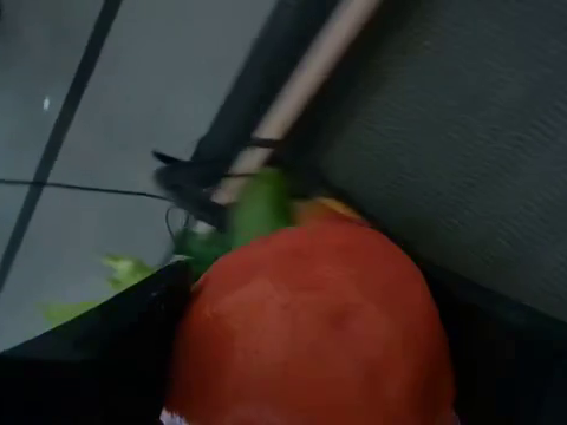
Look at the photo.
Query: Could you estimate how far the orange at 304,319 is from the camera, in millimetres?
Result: ~74 mm
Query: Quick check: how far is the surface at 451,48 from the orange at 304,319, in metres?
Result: ~0.259 m
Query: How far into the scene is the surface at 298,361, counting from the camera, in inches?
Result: ~2.8 in
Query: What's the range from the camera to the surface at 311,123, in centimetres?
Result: ~30.5 cm
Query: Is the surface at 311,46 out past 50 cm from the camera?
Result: nope
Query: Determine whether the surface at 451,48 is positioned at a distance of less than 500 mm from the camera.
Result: yep
